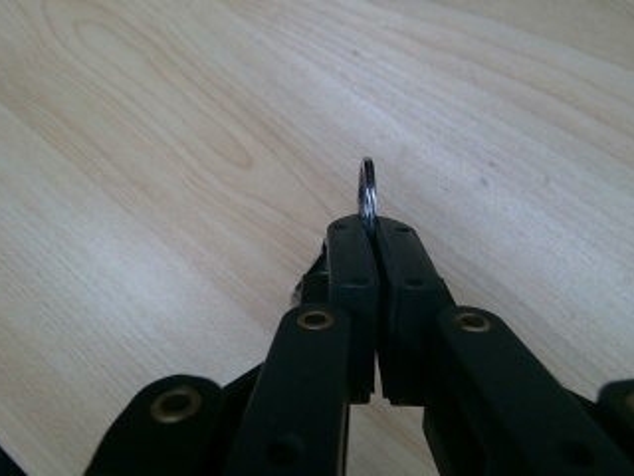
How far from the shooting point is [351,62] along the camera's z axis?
0.168 meters

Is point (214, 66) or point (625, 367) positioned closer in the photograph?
point (625, 367)

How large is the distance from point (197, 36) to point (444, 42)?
0.329 ft

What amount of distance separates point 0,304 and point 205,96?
111 millimetres

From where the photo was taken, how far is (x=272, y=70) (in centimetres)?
17.2

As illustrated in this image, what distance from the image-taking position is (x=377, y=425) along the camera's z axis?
0.141 m

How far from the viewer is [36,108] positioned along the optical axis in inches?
7.14

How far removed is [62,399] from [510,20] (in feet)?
0.717

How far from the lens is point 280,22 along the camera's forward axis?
0.576 ft

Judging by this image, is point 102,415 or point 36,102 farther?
point 36,102

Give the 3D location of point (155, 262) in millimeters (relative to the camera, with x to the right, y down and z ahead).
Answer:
(-60, 9, 162)

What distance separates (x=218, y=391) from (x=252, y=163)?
0.116 metres

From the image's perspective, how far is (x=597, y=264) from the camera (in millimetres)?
143

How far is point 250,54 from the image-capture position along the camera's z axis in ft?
0.572

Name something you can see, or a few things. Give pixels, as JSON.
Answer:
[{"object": "key ring", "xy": [365, 189]}]

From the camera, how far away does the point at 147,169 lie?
170 mm

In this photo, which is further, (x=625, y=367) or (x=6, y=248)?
(x=6, y=248)

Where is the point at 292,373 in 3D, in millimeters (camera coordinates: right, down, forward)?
(-3, 19, 61)
